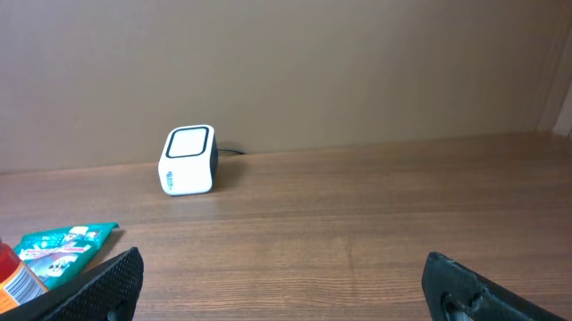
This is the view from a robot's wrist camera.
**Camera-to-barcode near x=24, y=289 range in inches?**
8.3 inches

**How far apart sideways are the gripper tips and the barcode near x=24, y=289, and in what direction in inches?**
Left by 7.5 inches

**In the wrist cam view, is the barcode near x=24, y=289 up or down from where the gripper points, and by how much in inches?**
Down by 4.1 inches

